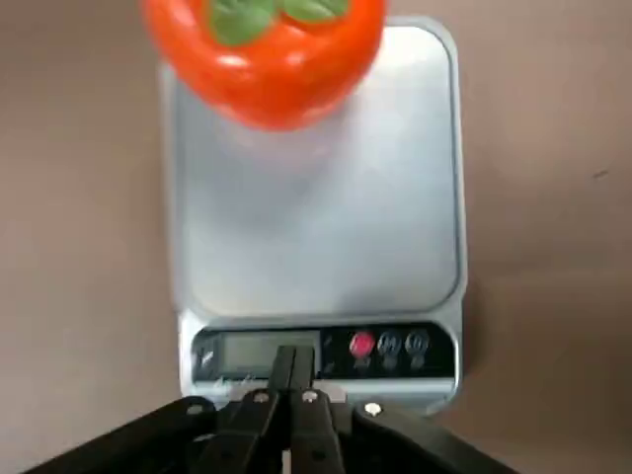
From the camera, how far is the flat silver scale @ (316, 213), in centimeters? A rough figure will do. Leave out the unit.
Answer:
19
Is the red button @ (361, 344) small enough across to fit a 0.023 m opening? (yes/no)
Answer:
Yes.
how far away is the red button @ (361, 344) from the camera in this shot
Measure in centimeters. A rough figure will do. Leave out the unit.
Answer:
21
